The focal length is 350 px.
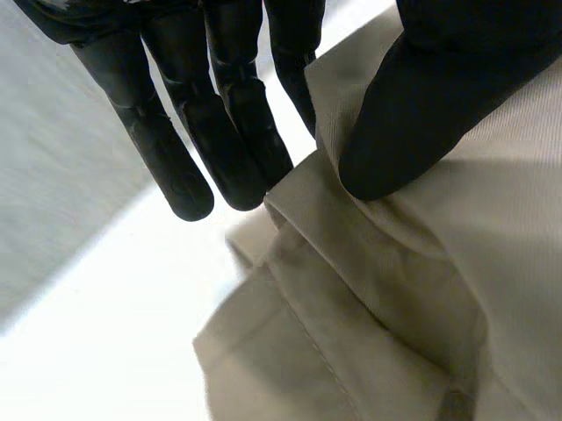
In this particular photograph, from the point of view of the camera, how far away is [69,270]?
47.4 cm

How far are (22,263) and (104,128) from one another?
0.704 feet

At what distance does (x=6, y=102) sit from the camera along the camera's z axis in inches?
16.87

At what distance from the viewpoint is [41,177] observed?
1.507ft

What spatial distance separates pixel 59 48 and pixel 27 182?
18.3cm

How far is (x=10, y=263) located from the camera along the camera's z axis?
45.0 cm

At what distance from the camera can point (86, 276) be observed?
0.432 meters

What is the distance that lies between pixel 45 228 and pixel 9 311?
118mm

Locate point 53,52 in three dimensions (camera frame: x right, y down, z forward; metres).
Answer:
(-0.301, -0.213, 0.450)

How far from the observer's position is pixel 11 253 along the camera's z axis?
45.0cm

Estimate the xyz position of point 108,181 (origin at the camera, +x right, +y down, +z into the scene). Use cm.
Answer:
(-25.7, -4.7, 50.8)

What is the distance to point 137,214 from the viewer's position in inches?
19.64

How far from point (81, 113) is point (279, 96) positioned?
0.280m

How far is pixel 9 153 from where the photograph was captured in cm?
43.6

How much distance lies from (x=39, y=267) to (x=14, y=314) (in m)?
0.067

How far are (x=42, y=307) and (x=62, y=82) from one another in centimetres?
29.7

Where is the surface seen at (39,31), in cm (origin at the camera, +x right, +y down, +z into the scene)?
(-31.2, -23.5, 43.9)

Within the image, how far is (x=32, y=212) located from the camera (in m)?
0.458
